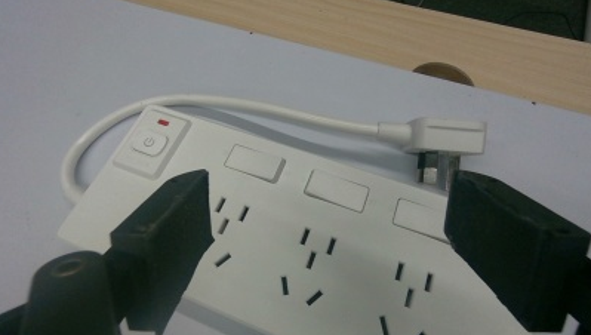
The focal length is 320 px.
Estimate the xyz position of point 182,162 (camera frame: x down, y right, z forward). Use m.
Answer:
(-0.003, -0.059, 0.169)

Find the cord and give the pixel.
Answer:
(282, 114)

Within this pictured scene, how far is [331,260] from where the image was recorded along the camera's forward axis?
14.2 centimetres

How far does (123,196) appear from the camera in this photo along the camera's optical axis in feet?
0.534

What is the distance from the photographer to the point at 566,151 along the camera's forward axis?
185 mm

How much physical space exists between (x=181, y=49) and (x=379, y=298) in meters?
0.218

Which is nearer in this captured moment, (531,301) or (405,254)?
(531,301)

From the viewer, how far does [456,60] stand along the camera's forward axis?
9.88 inches

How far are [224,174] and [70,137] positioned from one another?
12.4 centimetres

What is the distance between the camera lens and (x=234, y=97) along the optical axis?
220 mm

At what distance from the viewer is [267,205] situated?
0.156 metres

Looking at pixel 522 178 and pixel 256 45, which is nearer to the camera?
pixel 522 178

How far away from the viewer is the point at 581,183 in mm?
177

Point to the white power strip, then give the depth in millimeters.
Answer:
(304, 242), 147 millimeters

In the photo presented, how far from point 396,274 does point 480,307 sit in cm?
3.5

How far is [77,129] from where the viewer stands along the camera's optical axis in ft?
0.705

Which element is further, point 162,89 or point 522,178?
point 162,89

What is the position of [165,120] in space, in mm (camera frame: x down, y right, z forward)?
(-26, -73, 180)

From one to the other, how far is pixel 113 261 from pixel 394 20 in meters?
0.284
